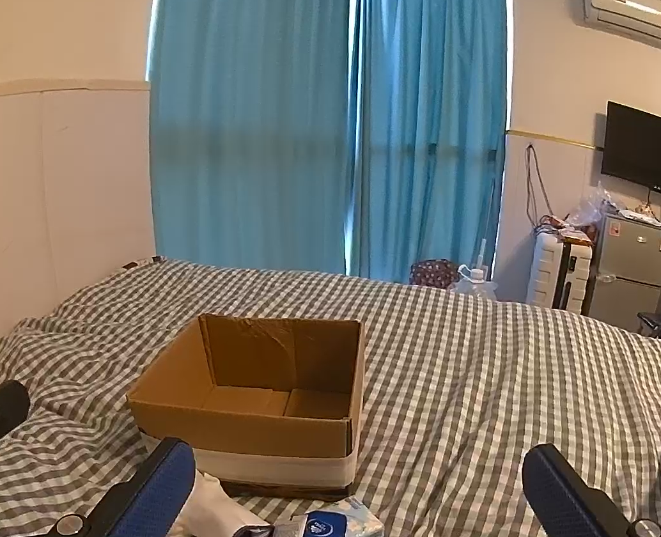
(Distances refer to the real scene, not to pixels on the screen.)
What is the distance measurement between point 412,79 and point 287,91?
3.057 feet

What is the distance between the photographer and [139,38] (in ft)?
2.599

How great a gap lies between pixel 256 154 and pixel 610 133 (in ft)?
5.759

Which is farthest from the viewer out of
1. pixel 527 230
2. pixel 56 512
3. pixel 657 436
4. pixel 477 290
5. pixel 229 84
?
pixel 527 230

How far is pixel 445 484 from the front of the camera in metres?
0.310

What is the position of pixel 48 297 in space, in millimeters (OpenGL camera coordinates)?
(-585, -34, -666)

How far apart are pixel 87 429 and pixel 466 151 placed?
7.284 ft

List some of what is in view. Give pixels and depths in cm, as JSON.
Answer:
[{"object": "blue packet", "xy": [339, 530], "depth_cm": 26.7}]

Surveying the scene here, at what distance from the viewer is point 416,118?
2.172 m

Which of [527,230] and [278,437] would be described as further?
[527,230]

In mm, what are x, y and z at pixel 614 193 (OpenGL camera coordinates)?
(1509, 473, -1716)

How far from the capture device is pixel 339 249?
7.690ft

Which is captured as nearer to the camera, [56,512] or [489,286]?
[56,512]

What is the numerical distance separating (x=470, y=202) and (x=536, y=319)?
1.753m

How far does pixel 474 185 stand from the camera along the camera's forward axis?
7.090 feet

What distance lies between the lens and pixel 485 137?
6.752 feet

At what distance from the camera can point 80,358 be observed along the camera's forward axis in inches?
19.86

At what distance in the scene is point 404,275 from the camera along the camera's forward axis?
2.438m
